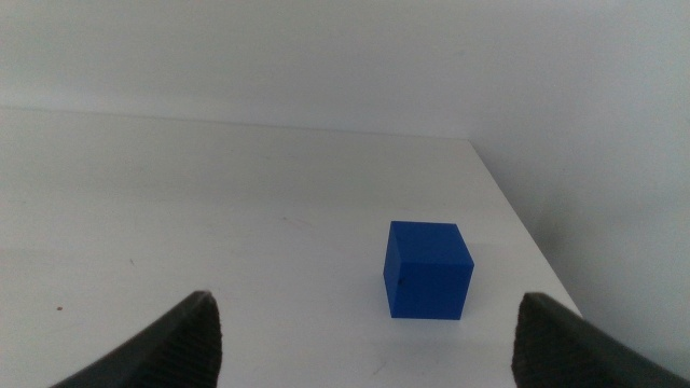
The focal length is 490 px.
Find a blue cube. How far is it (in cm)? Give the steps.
Position in the image: (427, 268)
Edge pixels: (427, 318), (430, 223)
Size in the image = sqrt((430 - 427)^2 + (318 - 223)^2) = 95 px
Real size: about 6.8 cm
Depth = focal length * real size / size in the image = 490 * 6.8 / 95 = 35.1 cm
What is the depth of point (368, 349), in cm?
31.4
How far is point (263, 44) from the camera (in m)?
0.58
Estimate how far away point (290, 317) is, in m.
0.33
